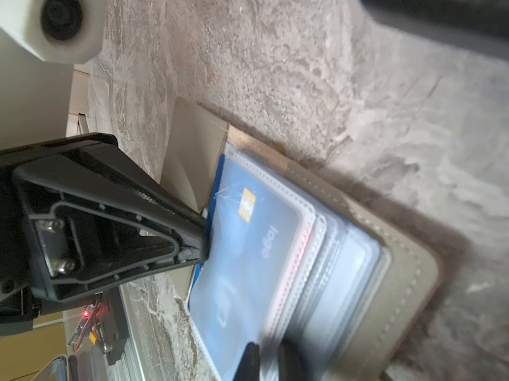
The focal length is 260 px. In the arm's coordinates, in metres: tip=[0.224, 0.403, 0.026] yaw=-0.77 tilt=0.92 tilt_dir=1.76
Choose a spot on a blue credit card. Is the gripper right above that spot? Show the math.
Blue credit card: at (255, 227)
Going straight down, the gripper lands at: (270, 354)
Error right in the picture ≈ -0.006 m
Error up in the picture ≈ 0.044 m
Picture right, in the arm's axes = (cos(yaw), sin(yaw)) = (cos(-0.77), sin(-0.77)) = (0.718, -0.696)
Picture up, in the arm's axes = (-sin(yaw), cos(yaw)) = (0.696, 0.718)
Move = error right * picture right + error up * picture up = -0.006 * (0.718, -0.696) + 0.044 * (0.696, 0.718) = (0.026, 0.036) m
Target = tip + move = (0.224, 0.403) + (0.026, 0.036) = (0.250, 0.439) m
Length of the move = sqrt(0.026^2 + 0.036^2) = 0.044 m
Lined up (within 0.02 m)? 0.044 >= 0.02, so no
